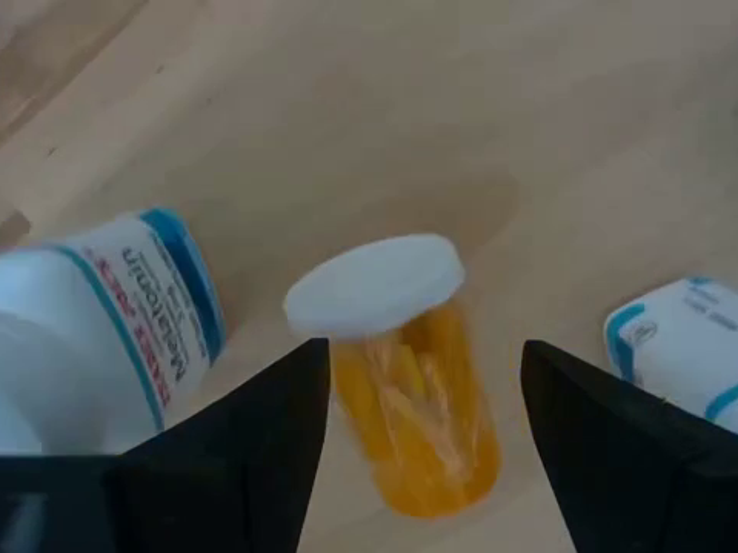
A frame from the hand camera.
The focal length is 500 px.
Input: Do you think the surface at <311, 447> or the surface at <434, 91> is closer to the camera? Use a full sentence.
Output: Of the two, the surface at <311, 447> and the surface at <434, 91>, the one nearest the camera is the surface at <311, 447>.
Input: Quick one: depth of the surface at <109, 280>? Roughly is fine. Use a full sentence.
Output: The depth of the surface at <109, 280> is 4in.
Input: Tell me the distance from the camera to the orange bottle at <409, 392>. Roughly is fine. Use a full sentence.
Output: Measured from the camera, the orange bottle at <409, 392> is 5in away.
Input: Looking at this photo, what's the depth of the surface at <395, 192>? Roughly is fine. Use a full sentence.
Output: Relative to the camera, the surface at <395, 192> sits at a depth of 6in.
